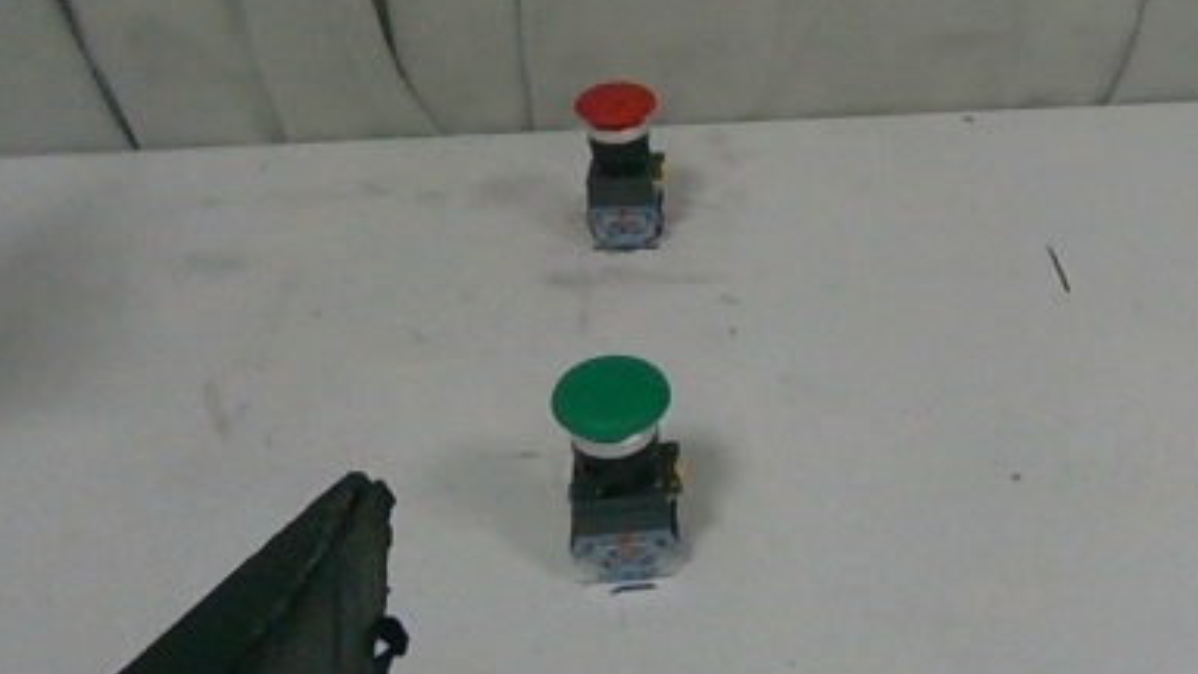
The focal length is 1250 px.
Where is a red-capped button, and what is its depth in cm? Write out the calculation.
Position in the image: (616, 104)
Edges: (575, 106), (656, 106)
Apparent size = 656 - 575 = 81 px
Real size ≈ 3.8 cm
Distance from the camera = focal length * real size / apparent size = 1250 * 3.8 / 81 = 58.6 cm
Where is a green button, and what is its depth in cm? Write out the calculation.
Position in the image: (609, 400)
Edges: (553, 399), (669, 399)
Apparent size = 669 - 553 = 116 px
Real size ≈ 3.7 cm
Distance from the camera = focal length * real size / apparent size = 1250 * 3.7 / 116 = 39.9 cm
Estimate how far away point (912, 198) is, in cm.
64.3
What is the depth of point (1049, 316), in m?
0.56
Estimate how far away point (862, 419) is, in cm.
49.9
